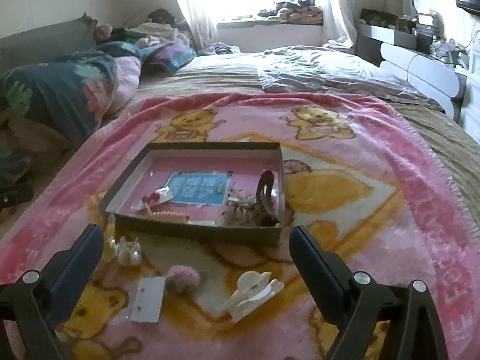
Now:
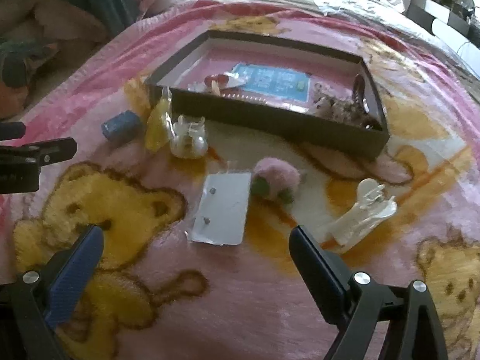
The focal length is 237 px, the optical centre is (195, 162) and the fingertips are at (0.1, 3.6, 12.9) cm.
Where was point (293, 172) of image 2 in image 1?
[191, 274]
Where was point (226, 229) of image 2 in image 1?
[150, 313]
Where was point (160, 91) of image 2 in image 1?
[108, 216]
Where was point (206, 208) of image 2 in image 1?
[139, 300]
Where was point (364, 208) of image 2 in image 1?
[245, 293]
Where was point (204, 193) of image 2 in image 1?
[138, 291]
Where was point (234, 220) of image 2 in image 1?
[154, 308]
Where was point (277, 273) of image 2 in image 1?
[185, 337]
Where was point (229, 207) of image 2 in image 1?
[152, 300]
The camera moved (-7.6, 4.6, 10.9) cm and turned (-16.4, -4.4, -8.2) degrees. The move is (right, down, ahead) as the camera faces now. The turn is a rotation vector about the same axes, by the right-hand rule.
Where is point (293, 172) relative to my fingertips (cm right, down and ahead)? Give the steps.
In image 1: (191, 274)
Lens distortion: too large to triangulate
Depth by eye ≈ 18.3 cm
Right of the camera ≈ 8.0 cm
Down from the camera ≈ 0.8 cm
Offset = (right, down, depth) − fingertips = (8.0, 0.8, 18.3) − (0.1, 3.6, 12.9) = (7.9, -2.8, 5.4) cm
Between the fingers? no
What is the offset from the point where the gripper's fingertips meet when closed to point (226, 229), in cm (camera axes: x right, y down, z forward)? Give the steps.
In image 1: (150, 313)
Lens distortion: too large to triangulate
Depth by eye ≈ 16.8 cm
Right of the camera ≈ 2.3 cm
Down from the camera ≈ 4.9 cm
Offset = (right, down, depth) − fingertips = (2.3, 4.9, 16.8) − (0.1, 3.6, 12.9) = (2.2, 1.3, 3.9) cm
Between the fingers? no
